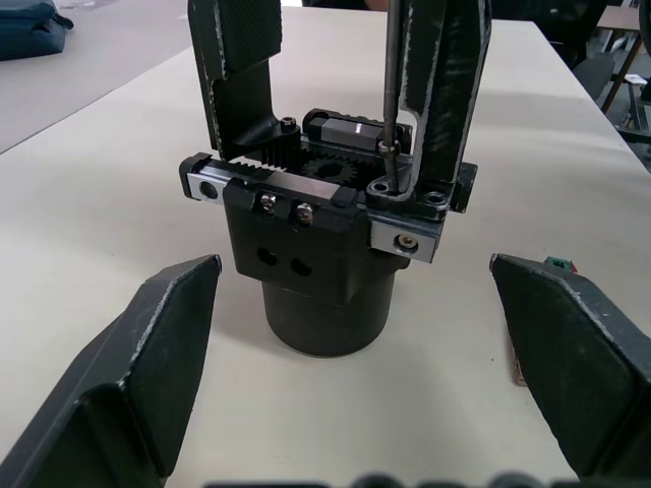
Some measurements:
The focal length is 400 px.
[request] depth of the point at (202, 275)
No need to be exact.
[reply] 9 centimeters.
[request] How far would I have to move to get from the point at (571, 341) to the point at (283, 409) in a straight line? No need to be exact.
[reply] 9 centimeters.
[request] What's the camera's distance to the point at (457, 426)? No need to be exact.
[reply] 12 centimeters.
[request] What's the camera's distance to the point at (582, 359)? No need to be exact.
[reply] 7 centimeters.
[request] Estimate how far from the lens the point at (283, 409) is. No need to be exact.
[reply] 12 centimeters.
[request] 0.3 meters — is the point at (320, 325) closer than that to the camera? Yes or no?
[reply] Yes.
